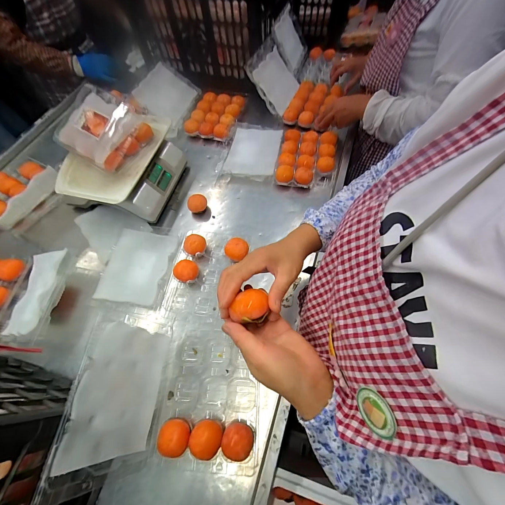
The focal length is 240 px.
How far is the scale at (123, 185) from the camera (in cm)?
67.8
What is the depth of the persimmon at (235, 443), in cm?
40.7
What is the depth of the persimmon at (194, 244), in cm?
59.6
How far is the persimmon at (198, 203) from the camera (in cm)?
66.0
